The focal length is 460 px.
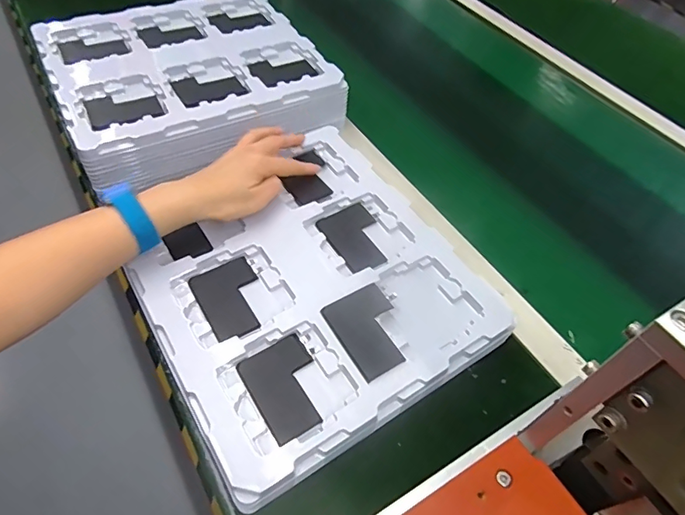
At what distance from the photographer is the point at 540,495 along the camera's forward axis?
259 millimetres

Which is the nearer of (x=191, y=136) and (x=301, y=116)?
(x=191, y=136)

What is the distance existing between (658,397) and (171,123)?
48.6 cm

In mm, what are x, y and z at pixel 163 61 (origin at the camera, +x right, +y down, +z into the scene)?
(-221, -241, 571)

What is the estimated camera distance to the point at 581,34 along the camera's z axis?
3.205 ft

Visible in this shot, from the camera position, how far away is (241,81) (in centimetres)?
56.4

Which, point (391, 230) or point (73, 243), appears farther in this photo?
point (391, 230)

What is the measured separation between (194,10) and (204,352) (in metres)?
0.52

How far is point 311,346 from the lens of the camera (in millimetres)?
400

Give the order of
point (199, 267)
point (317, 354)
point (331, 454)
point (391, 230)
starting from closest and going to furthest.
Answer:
point (331, 454), point (317, 354), point (199, 267), point (391, 230)

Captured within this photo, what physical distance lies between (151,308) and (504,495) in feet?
1.00

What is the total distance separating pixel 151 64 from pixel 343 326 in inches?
16.28

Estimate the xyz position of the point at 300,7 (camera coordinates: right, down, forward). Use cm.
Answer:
(-14.2, -83.5, 154.8)

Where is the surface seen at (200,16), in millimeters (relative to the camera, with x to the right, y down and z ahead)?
(-200, -338, 650)

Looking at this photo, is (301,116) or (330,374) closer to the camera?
(330,374)

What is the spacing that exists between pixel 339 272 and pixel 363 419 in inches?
5.54

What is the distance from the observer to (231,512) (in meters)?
0.34

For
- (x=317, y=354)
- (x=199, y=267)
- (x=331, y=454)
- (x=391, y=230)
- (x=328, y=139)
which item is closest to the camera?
(x=331, y=454)

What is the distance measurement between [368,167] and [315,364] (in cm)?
24.2

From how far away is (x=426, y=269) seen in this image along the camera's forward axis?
0.45 m

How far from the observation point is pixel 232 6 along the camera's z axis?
680 mm

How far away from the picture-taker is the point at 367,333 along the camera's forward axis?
1.303ft

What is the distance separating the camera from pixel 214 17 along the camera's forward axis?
2.173 feet
